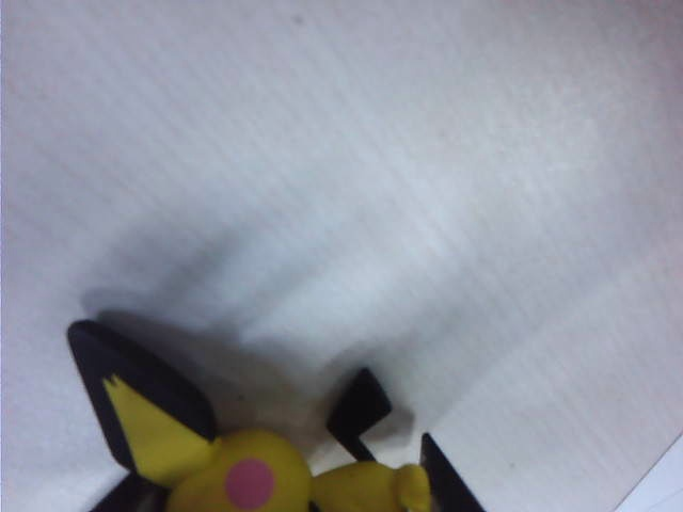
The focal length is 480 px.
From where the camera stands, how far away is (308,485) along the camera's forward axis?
8.3 cm

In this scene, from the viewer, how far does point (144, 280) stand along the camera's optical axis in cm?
8.3

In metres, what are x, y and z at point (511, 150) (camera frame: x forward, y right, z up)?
(0.077, 0.026, 0.016)

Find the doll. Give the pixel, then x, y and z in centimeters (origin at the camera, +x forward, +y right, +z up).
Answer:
(257, 469), at (8.2, -1.5, -3.6)

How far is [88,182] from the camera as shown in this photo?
0.243 ft

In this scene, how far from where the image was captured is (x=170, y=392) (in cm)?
8.1

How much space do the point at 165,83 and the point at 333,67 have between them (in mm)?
24

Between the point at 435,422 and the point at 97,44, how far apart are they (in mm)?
93

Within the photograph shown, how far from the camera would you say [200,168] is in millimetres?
74

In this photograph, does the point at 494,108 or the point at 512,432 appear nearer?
the point at 494,108

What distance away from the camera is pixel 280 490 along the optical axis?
8.0cm

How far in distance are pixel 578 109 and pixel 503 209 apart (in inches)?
0.74

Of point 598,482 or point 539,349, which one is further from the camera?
point 598,482

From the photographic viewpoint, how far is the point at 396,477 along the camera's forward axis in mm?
83

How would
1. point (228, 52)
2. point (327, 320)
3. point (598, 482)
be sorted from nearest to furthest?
point (228, 52), point (327, 320), point (598, 482)

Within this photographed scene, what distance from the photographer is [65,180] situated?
0.242ft

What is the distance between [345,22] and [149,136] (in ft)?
0.106

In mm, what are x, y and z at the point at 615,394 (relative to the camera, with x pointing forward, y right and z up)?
(107, 59, -31)
